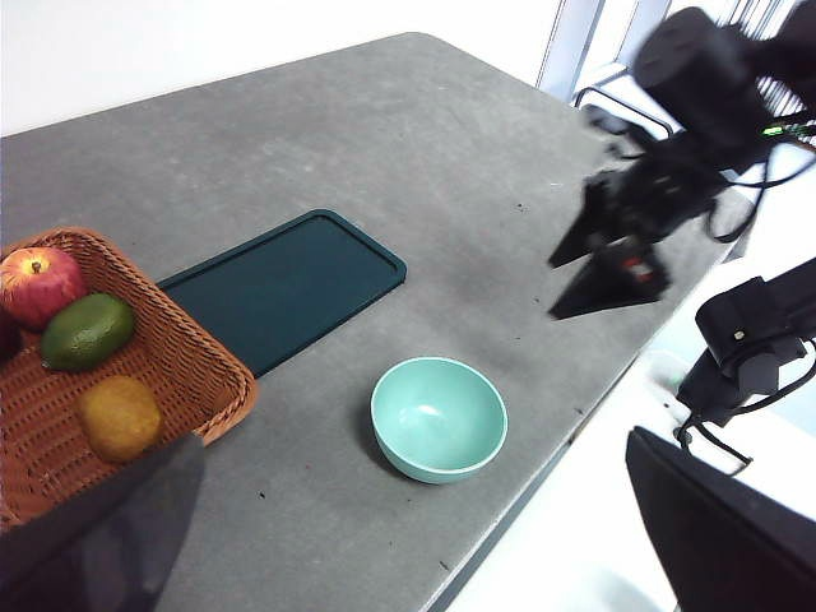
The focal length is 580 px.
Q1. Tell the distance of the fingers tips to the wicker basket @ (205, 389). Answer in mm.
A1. approx. 428 millimetres

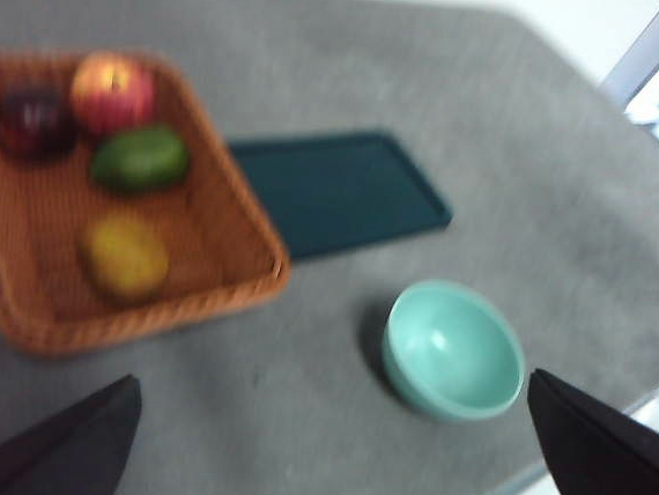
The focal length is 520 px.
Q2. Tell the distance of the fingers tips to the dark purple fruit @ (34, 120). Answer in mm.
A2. approx. 395 millimetres

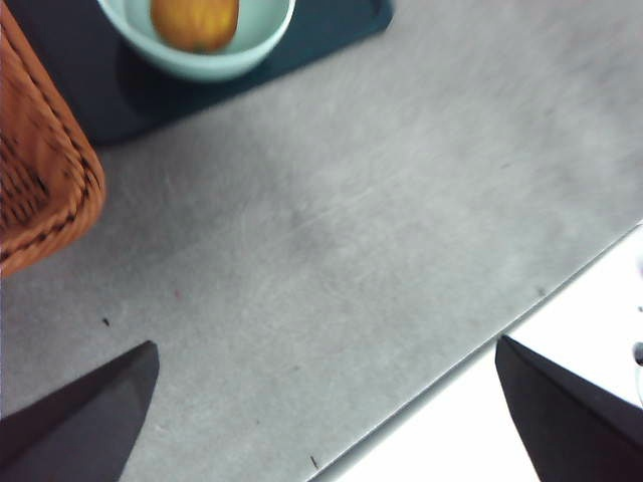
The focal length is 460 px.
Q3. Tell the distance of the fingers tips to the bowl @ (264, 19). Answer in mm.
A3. approx. 269 millimetres

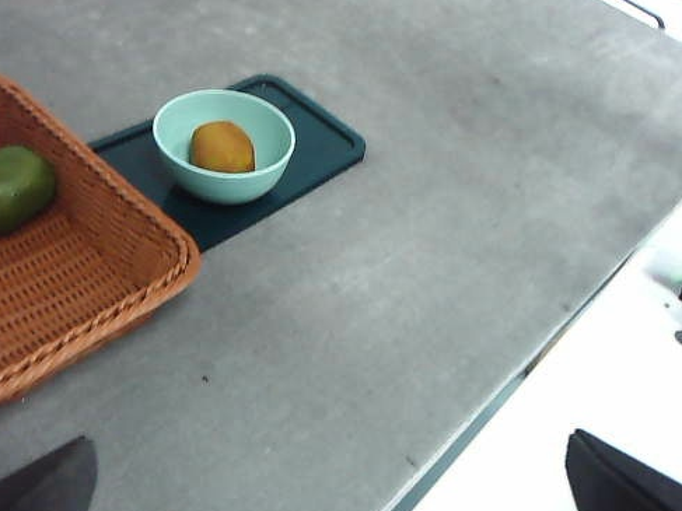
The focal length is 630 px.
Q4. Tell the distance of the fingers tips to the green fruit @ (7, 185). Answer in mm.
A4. approx. 437 millimetres

